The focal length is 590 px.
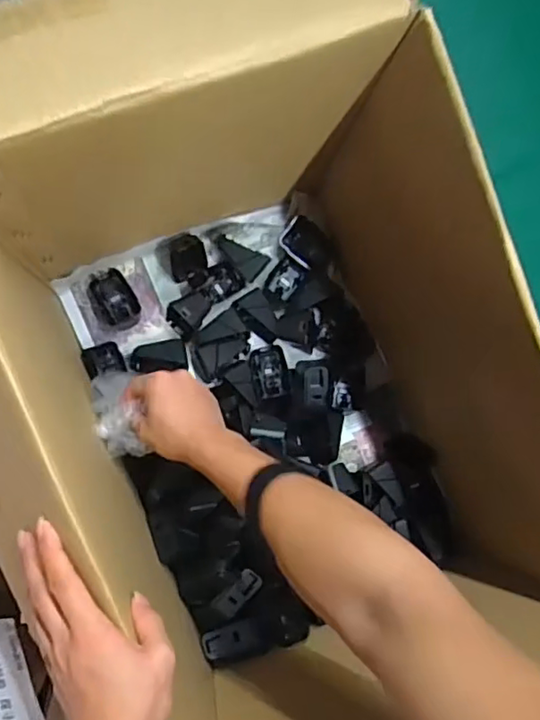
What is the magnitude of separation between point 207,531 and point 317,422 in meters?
0.202

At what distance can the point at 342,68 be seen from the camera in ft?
1.594

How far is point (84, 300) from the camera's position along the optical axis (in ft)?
2.503

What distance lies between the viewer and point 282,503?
1.391 feet

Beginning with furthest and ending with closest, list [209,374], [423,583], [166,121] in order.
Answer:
[209,374], [166,121], [423,583]

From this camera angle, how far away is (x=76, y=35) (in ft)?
1.515

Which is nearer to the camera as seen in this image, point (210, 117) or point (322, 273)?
point (210, 117)

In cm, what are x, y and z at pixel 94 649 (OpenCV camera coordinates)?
(-11.6, 19.2, 36.8)

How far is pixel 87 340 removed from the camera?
0.761 metres

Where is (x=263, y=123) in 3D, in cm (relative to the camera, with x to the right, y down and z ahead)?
(-0.6, -20.1, 54.5)

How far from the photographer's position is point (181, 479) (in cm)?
68.3

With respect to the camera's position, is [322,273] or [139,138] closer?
[139,138]

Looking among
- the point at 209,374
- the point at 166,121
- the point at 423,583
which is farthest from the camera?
the point at 209,374

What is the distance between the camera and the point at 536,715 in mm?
227

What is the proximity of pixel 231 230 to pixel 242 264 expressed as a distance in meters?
0.053

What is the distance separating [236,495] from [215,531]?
22.9 cm

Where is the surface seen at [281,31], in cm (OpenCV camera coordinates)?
(0.8, -22.9, 45.4)

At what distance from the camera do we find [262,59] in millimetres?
439

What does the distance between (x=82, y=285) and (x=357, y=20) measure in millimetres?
453

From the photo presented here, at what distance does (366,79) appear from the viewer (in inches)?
20.72

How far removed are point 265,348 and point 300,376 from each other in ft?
0.194

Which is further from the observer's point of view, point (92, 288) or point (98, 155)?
point (92, 288)

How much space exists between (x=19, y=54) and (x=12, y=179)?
0.291ft
